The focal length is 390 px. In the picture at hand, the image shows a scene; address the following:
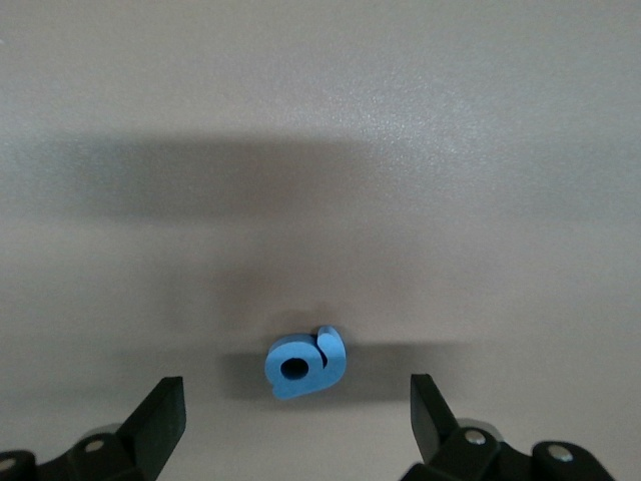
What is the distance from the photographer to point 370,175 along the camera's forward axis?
14.7 cm

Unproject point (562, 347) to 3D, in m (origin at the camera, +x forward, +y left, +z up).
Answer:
(0.163, -0.101, -0.045)

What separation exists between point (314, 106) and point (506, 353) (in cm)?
12.7

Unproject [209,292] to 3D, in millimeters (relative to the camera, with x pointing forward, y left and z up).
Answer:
(156, 45, -20)

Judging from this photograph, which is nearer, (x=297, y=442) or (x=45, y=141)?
(x=45, y=141)

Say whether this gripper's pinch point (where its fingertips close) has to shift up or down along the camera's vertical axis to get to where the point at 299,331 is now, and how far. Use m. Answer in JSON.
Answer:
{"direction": "up", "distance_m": 0.023}

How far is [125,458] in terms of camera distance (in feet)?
0.32

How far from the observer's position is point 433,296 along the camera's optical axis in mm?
157

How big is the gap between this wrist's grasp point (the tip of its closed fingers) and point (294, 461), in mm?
40

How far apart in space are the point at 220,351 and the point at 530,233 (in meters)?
0.13

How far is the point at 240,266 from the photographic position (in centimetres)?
15.4

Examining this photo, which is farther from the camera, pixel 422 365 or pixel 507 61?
pixel 422 365

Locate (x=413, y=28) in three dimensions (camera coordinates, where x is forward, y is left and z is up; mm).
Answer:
(136, -32, 76)

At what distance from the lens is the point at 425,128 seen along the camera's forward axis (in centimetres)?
14.3

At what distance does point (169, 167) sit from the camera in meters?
0.14

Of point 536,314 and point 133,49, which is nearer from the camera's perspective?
point 133,49

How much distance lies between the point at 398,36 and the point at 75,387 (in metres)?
0.19

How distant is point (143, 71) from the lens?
13.8cm

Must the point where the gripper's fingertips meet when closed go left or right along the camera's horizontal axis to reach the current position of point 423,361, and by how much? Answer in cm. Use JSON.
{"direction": "right", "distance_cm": 5.3}

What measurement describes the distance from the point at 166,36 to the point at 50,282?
10.6cm

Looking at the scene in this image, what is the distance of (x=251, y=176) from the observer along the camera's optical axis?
14.6 cm

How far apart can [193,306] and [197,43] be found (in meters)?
0.10

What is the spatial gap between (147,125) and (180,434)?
0.379ft

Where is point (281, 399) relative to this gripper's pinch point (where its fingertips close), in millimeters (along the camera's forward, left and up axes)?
(3, 7, -8)

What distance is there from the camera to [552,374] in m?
0.17
